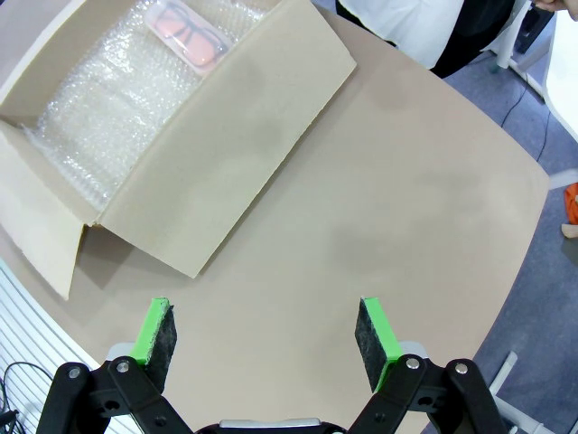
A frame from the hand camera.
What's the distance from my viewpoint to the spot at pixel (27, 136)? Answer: 34.0 cm
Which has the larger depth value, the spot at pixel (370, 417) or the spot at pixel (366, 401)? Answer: the spot at pixel (366, 401)
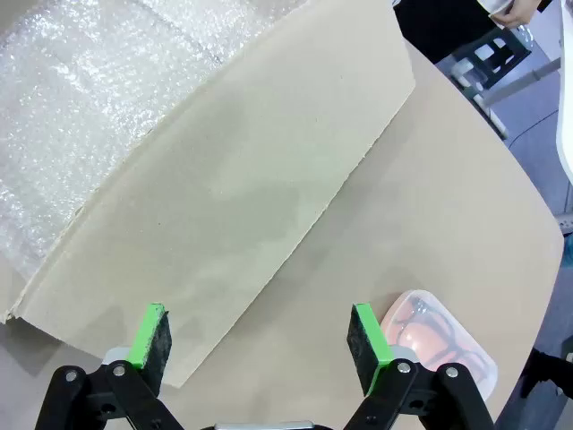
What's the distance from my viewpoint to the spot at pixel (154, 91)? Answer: 22.7 cm
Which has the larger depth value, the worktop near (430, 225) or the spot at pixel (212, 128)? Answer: the worktop near (430, 225)
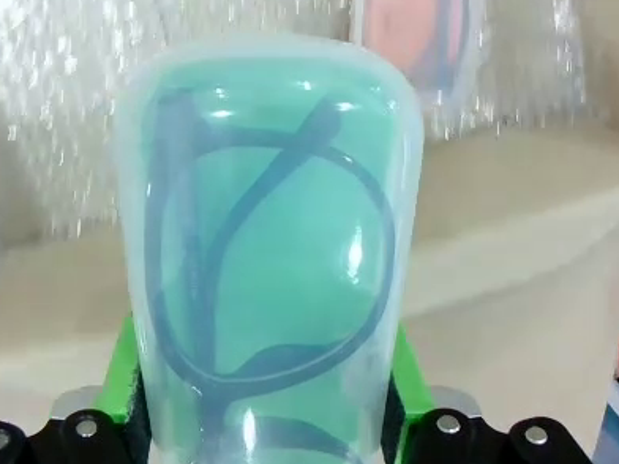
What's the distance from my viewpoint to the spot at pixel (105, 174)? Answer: 27.2 cm
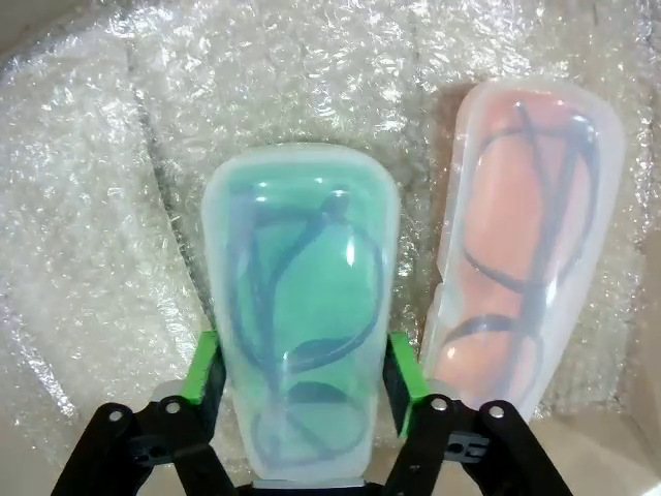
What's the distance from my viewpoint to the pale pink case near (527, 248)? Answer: 11.8 cm
